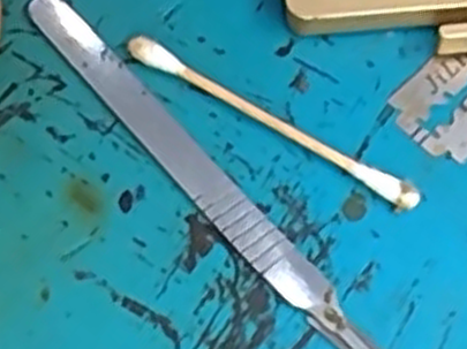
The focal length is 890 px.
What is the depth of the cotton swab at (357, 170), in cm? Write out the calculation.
Edges: (129, 41), (417, 204)
Real size ≈ 7.1 cm
Size in the image = √((417 − 129)² + (204 − 41)²) = 331 px
Depth = focal length × real size / size in the image = 890 × 7.1 / 331 = 19.1 cm
